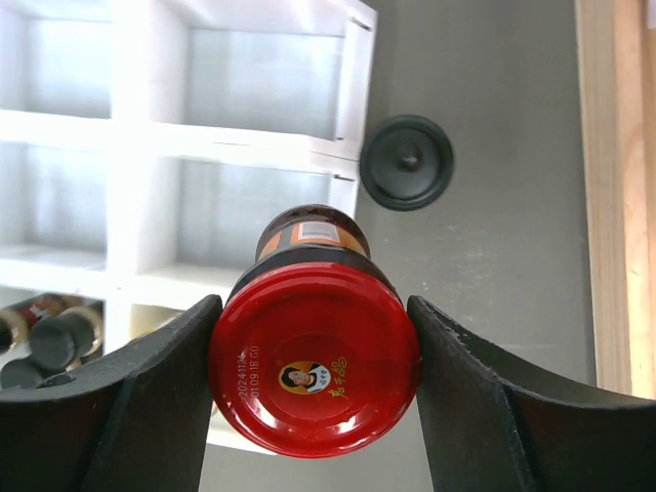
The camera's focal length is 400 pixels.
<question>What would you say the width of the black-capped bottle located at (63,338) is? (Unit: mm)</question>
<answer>around 37 mm</answer>
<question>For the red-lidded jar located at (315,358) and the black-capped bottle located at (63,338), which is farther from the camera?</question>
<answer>the black-capped bottle</answer>
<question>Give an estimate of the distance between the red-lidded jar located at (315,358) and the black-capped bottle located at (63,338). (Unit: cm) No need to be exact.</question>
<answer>around 27 cm</answer>
